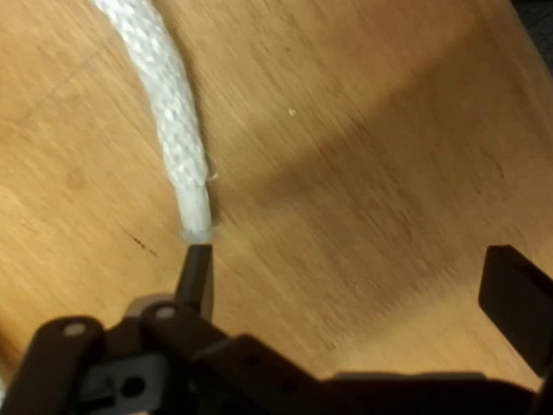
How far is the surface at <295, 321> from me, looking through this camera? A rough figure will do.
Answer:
Roughly 234 mm
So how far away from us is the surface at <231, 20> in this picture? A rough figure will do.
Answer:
Roughly 188 mm
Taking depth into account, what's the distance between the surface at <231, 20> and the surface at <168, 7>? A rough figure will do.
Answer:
Roughly 24 mm
